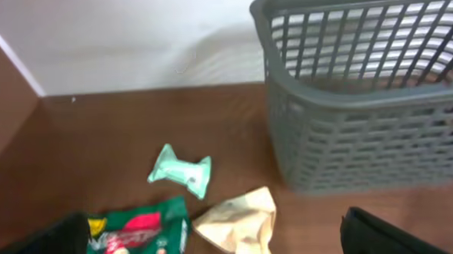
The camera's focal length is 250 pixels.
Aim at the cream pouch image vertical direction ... Down.
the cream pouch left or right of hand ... Right.
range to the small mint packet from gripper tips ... 15.7 inches.
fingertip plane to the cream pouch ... 8.7 inches.
